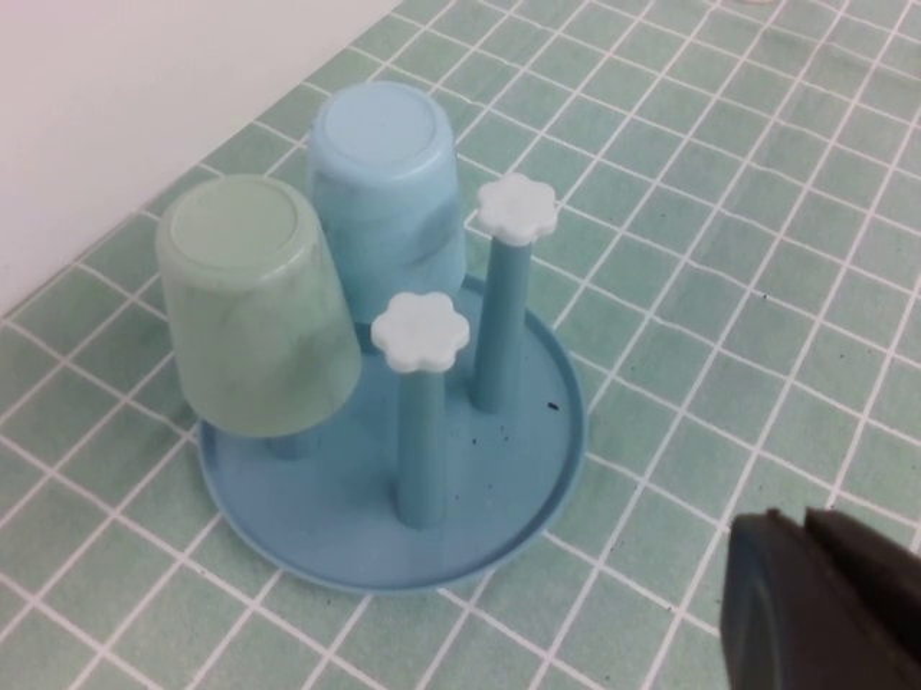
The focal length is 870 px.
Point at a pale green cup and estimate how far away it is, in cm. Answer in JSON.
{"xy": [261, 302], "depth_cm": 30.8}
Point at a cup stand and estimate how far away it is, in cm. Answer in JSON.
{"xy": [330, 536], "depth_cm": 38.5}
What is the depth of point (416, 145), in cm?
33.9
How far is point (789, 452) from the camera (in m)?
0.425
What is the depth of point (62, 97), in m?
0.437
